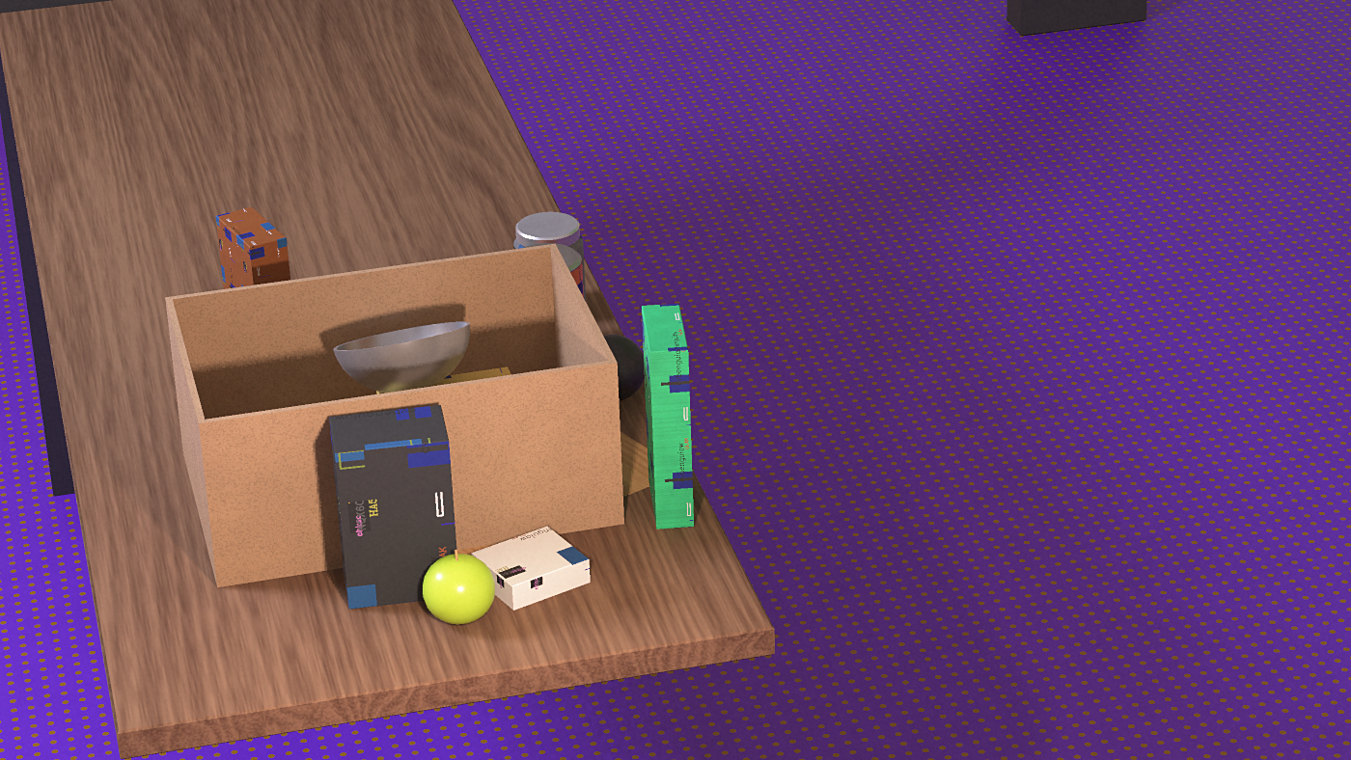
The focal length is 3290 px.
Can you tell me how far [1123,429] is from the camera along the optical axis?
466.3cm

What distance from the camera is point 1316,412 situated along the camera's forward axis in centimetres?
469.1

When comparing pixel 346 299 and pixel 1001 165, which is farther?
pixel 1001 165

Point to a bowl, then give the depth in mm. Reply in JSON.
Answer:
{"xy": [405, 356], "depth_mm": 3053}

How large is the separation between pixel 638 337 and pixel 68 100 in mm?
1216

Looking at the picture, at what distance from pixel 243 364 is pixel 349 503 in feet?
1.090

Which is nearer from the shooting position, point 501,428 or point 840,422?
point 501,428

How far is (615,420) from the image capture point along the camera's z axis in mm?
3008

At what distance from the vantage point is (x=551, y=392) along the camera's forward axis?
297.8 cm

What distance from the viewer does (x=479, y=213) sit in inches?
144.54

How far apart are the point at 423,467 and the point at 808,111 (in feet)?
9.479

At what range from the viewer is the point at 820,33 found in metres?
6.002

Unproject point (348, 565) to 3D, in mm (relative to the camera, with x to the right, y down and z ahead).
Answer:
(-290, 165, 2922)

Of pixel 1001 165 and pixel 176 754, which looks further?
pixel 1001 165

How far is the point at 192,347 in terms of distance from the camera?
315.1cm

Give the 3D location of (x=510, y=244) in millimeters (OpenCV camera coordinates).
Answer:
(-181, -148, 3599)

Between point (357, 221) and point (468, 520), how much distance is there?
733 millimetres

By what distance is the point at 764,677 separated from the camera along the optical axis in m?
4.131
